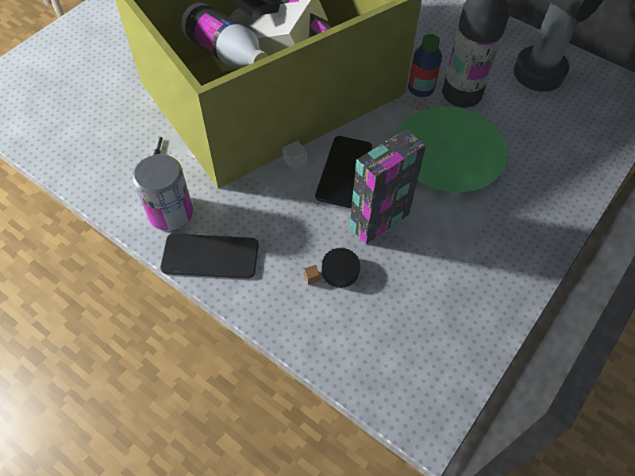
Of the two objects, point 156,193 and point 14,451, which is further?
point 14,451

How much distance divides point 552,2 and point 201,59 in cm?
64.4

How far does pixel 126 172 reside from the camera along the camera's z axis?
1.053 m

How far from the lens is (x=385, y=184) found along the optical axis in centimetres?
86.9

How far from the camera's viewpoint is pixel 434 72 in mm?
1107

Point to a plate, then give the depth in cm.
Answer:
[457, 148], 108.4 cm

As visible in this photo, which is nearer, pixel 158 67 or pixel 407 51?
pixel 158 67

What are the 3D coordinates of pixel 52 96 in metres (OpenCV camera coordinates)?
(-0.493, -0.264, 1.145)

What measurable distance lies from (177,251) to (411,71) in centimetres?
53.5

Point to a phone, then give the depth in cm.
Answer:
(340, 171), 104.9 cm

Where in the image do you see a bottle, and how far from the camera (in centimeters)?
[221, 36], 96.9 centimeters

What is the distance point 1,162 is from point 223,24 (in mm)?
1615

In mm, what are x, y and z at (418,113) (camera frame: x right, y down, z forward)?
(183, -226, 1110)

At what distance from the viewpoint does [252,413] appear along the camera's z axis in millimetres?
1773

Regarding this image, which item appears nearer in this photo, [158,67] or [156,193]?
[156,193]

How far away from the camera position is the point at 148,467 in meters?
1.692

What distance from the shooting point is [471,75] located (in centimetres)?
107.5

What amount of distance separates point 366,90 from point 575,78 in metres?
0.430

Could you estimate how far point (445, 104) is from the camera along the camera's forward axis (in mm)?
1145

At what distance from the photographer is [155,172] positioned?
916 millimetres
